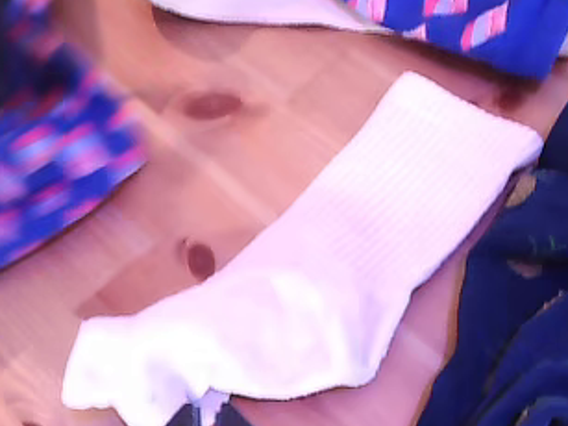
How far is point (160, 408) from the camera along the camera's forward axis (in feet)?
1.018

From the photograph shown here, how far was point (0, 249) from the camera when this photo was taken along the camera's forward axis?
34.5cm

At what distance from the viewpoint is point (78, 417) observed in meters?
0.318

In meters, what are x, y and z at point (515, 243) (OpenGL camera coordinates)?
(0.088, -0.012, -0.335)

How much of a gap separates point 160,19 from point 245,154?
9.8 centimetres

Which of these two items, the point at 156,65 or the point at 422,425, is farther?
the point at 156,65

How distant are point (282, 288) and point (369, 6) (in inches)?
6.09

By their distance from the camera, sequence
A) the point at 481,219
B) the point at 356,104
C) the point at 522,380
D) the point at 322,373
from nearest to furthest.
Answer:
the point at 522,380 → the point at 322,373 → the point at 481,219 → the point at 356,104

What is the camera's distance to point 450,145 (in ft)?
1.210

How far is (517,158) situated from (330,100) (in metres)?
0.089

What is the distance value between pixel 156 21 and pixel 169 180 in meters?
0.100

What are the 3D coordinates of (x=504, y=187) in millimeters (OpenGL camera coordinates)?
(91, 10, -362)

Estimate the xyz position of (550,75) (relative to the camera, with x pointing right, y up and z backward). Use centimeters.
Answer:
(12.0, 6.2, -40.3)

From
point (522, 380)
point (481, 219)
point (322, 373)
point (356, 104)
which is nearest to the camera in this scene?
point (522, 380)

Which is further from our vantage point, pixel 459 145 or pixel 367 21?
pixel 367 21

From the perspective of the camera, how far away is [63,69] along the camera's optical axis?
36.9 cm

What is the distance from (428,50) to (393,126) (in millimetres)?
58

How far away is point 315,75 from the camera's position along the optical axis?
1.338 feet

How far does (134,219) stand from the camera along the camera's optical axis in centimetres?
36.7

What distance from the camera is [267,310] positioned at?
32.1cm

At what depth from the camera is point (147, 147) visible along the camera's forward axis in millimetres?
388

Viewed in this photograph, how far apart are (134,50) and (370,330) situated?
193 mm

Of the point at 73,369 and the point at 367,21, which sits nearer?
the point at 73,369
